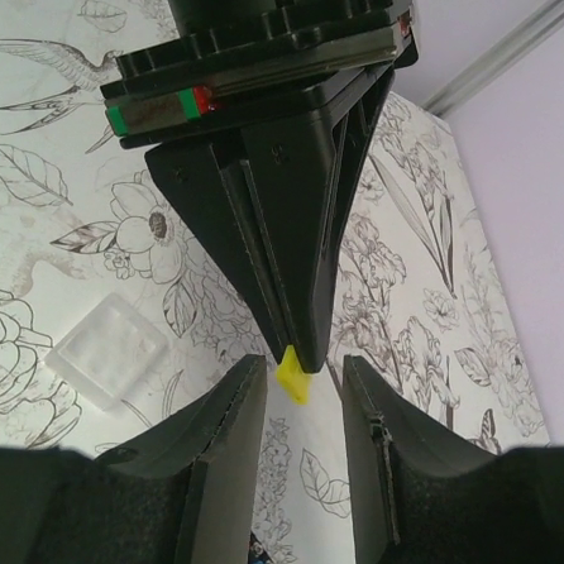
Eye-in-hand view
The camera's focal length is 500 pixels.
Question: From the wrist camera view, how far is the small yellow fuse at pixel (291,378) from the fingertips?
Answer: 10 mm

